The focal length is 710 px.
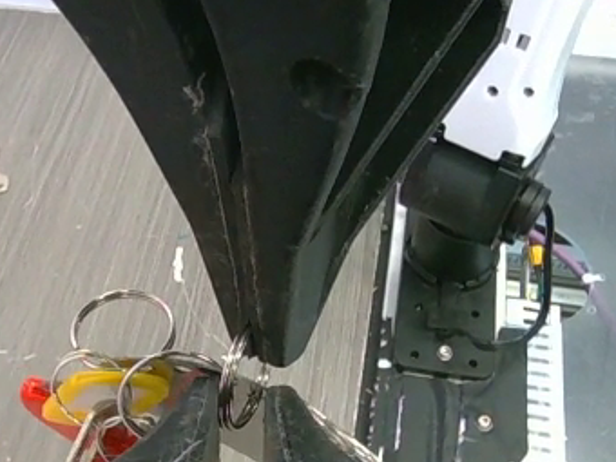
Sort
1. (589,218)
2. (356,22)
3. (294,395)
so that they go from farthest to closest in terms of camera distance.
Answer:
(589,218) → (294,395) → (356,22)

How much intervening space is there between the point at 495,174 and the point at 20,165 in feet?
1.31

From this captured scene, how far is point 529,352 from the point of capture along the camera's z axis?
0.51 metres

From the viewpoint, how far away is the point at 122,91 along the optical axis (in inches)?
3.84

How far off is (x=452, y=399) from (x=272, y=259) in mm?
399

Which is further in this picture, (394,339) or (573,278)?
(573,278)

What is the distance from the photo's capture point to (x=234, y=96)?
9.0cm

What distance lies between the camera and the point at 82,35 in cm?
9.0

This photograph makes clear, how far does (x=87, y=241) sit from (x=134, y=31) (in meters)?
0.50

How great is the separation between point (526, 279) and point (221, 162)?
47.4 centimetres

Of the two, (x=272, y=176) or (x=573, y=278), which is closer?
(x=272, y=176)

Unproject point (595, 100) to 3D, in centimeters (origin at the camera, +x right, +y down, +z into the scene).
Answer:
(25.2, -11.3, 66.4)

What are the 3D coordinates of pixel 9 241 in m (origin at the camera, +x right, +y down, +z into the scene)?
(-0.240, 0.008, 0.556)

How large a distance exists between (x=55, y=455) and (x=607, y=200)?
1.534 feet

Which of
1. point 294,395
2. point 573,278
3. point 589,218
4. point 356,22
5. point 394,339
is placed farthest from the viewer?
point 589,218

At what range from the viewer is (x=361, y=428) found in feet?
1.55

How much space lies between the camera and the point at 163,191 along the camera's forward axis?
1.940 feet

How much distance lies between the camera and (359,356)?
0.50 m

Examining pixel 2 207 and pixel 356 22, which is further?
pixel 2 207

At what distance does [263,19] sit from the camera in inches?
2.96

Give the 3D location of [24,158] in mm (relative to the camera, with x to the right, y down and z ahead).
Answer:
(-247, -63, 610)

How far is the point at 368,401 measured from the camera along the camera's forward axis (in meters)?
0.48

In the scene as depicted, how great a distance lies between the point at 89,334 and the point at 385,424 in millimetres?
222
